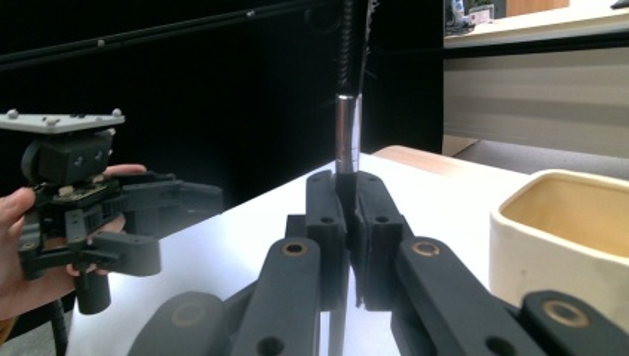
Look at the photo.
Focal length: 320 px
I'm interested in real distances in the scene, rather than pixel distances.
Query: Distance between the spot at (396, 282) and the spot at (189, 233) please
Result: 47.1 centimetres
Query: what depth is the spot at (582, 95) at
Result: 117.7 centimetres
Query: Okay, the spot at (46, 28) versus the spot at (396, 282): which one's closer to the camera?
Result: the spot at (396, 282)
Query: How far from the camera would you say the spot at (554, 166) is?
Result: 137.5 centimetres
